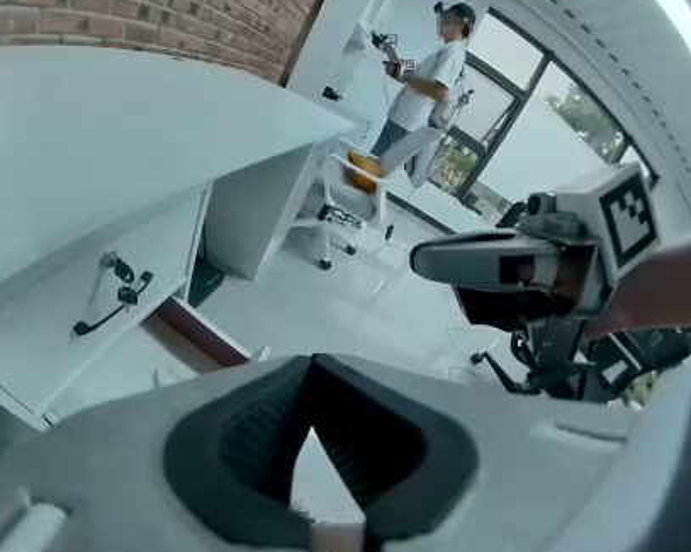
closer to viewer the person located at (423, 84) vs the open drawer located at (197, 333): open drawer
